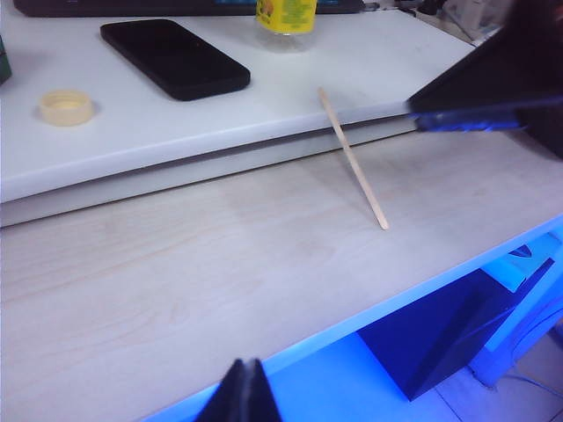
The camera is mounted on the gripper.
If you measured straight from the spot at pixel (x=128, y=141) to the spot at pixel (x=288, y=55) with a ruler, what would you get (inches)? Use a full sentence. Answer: In the real scene, the spot at pixel (x=128, y=141) and the spot at pixel (x=288, y=55) are separated by 8.9 inches, point to point.
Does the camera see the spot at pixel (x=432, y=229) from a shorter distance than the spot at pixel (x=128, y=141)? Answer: no
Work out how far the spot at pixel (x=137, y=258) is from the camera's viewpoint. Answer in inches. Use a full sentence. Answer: Relative to the camera, the spot at pixel (x=137, y=258) sits at a depth of 11.1 inches.
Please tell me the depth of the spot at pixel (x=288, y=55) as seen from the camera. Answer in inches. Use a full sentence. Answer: The distance from the camera to the spot at pixel (x=288, y=55) comes out to 17.3 inches.
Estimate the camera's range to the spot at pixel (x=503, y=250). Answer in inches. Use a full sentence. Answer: Seen from the camera, the spot at pixel (x=503, y=250) lies at a depth of 13.9 inches.
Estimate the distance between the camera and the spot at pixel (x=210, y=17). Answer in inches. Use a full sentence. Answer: The spot at pixel (x=210, y=17) is at a depth of 19.5 inches.
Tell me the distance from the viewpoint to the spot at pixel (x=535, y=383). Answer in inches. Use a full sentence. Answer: Relative to the camera, the spot at pixel (x=535, y=383) sits at a depth of 43.5 inches.
